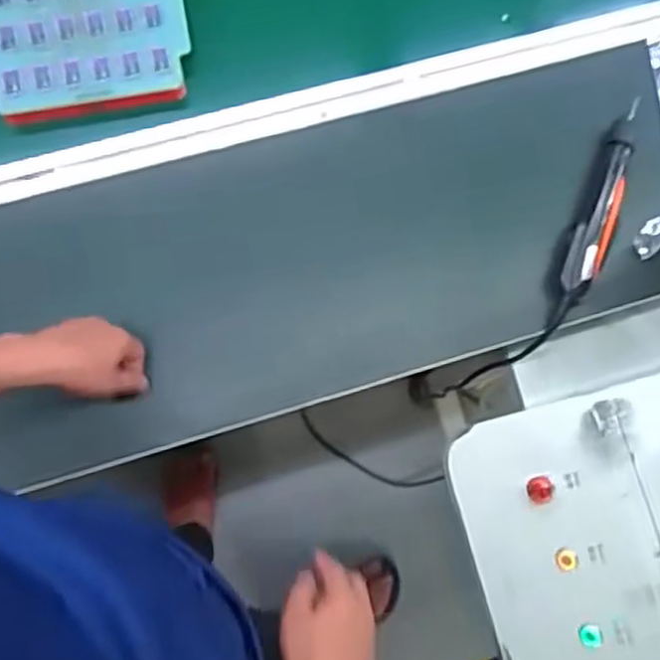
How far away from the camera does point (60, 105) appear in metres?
0.803

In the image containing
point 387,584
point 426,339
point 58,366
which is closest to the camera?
point 58,366

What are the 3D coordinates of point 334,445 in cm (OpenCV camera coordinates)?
(1.2, 22.5, 146.7)

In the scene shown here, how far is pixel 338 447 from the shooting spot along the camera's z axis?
146.6 centimetres

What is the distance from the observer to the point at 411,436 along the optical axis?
4.767 ft

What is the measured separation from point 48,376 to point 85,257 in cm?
22.0

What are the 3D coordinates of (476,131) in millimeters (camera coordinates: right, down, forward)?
(167, -226, 810)

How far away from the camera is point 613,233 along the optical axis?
0.793m

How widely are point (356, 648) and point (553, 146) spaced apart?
21.56 inches

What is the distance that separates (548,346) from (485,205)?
0.185 meters

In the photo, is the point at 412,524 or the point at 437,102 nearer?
the point at 437,102

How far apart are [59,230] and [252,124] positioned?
0.242 m

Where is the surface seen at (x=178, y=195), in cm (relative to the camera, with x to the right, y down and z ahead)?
(-17.0, -15.4, 82.6)

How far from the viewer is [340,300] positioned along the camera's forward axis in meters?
0.823

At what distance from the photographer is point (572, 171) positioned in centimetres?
79.1

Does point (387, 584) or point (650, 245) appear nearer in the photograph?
point (650, 245)

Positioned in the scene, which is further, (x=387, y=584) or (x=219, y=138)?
(x=387, y=584)

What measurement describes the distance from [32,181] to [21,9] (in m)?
0.201

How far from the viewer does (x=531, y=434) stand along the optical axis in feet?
2.357

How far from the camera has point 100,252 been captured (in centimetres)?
81.4

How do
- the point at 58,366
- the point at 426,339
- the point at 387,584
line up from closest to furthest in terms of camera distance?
the point at 58,366, the point at 426,339, the point at 387,584

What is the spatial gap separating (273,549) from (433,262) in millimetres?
823

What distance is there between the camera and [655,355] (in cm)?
85.1
